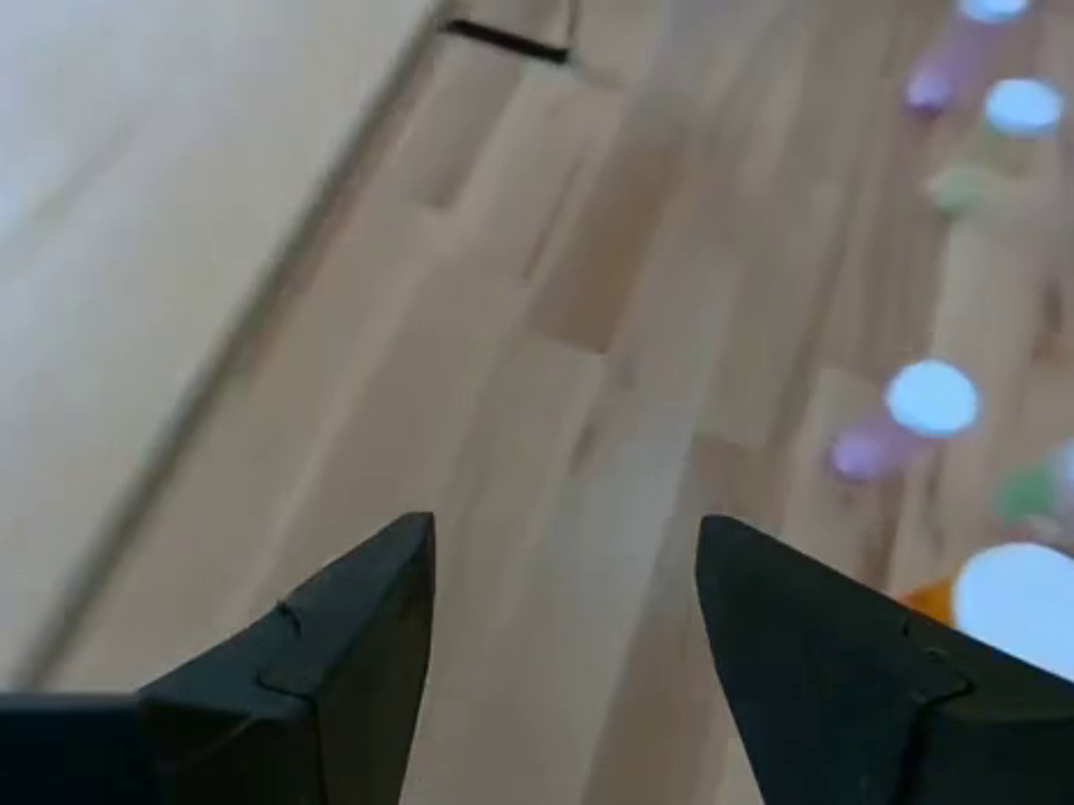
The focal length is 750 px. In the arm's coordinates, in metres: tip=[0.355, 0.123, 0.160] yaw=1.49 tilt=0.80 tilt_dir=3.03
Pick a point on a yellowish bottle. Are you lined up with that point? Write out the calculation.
Yellowish bottle: at (992, 160)
Spot straight below the gripper: (528, 689)
Offset right in the picture ≈ 0.205 m
Offset up in the picture ≈ 0.213 m
Picture right, in the arm's axes = (cos(yaw), sin(yaw)) = (cos(1.49), sin(1.49)) = (0.081, 0.997)
Picture up, in the arm's axes = (-sin(yaw), cos(yaw)) = (-0.997, 0.081)
Move = offset right * picture right + offset up * picture up = 0.205 * (0.081, 0.997) + 0.213 * (-0.997, 0.081) = (-0.196, 0.222) m
Target = tip + move = (0.355, 0.123) + (-0.196, 0.222) = (0.159, 0.345) m
Length of the move = sqrt((-0.196)^2 + 0.222^2) = 0.296 m
Lined up (within 0.02 m)? 0.296 >= 0.02, so no
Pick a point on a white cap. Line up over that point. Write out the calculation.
White cap: at (1031, 603)
Spot straight below the gripper: (528, 689)
Offset right in the picture ≈ 0.145 m
Offset up in the picture ≈ 0.016 m
Picture right, in the arm's axes = (cos(yaw), sin(yaw)) = (cos(1.49), sin(1.49)) = (0.081, 0.997)
Picture up, in the arm's axes = (-sin(yaw), cos(yaw)) = (-0.997, 0.081)
Move = offset right * picture right + offset up * picture up = 0.145 * (0.081, 0.997) + 0.016 * (-0.997, 0.081) = (-0.004, 0.146) m
Target = tip + move = (0.355, 0.123) + (-0.004, 0.146) = (0.351, 0.269) m
Length of the move = sqrt((-0.004)^2 + 0.146^2) = 0.146 m
Lined up already (within 0.02 m)? 0.146 >= 0.02, so no
